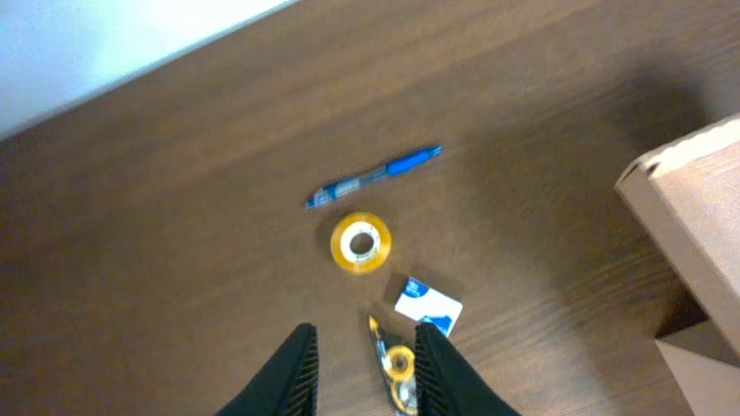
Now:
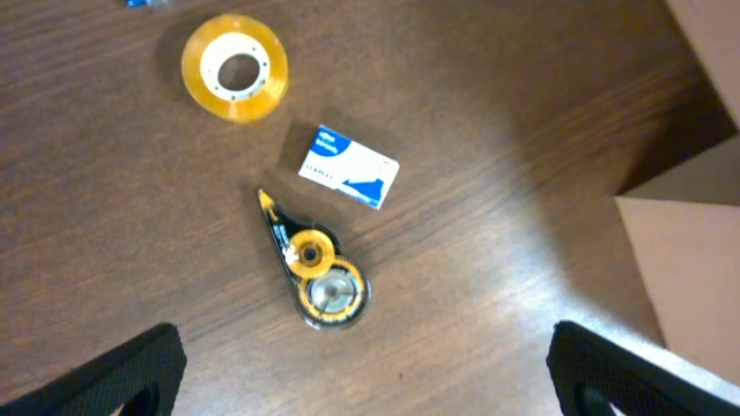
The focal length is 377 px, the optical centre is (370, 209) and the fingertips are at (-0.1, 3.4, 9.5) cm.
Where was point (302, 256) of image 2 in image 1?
[394, 363]
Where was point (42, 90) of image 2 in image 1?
[256, 251]
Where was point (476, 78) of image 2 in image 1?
[521, 243]
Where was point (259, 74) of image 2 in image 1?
[373, 244]
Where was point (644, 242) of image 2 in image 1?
[686, 383]
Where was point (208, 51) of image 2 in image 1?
[345, 232]
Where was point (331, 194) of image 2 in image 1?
[415, 322]
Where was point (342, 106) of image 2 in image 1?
[425, 263]
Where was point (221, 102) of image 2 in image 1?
[350, 261]
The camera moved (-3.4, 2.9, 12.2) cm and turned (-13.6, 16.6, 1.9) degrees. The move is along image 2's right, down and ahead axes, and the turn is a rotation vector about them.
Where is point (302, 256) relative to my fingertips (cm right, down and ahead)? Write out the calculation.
In image 1: (394, 363)
Lens distortion: small, but the parallax is too slight for a reliable depth
Depth by eye ≈ 22.3 cm
Right of the camera = (x - centre x) · depth / focal length = (302 - 370) · 22.3 / 377 = -4.0 cm
Down from the camera = (y - centre y) · depth / focal length = (256 - 209) · 22.3 / 377 = 2.8 cm
From the fingertips = (right, down, depth) - fingertips = (-4.0, 2.8, 22.3) - (-0.1, 3.4, 9.5) = (-3.9, -0.6, 12.8) cm
Would closing now pinch that exact spot? no
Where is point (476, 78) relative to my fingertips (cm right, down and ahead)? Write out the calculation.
In image 1: (521, 243)
Lens distortion: small
Corrected for the turn = (521, 243) rotated by (13.6, -16.6, -1.9) degrees = (404, 150)
Parallax in x = 404 - 476 = -72 px
Pixels from centre = 404 - 370 = 34 px
Depth = (focal length · move right - pixels from centre · move ahead) / parallax = (377 · (-3.4) - 34 · 12.2) / (-72) = (-1281.8 - 414.8) / (-72) = -1696.6 / (-72) = 23.6 cm
Right of the camera = (x - centre x) · depth / focal length = (476 - 370) · 23.6 / 377 = 6.6 cm
Down from the camera = (y - centre y) · depth / focal length = (78 - 209) · 23.6 / 377 = -8.2 cm
From the fingertips = (right, down, depth) - fingertips = (6.6, -8.2, 23.6) - (-0.1, 3.4, 9.5) = (6.7, -11.6, 14.1) cm
Would closing now pinch that exact spot? no
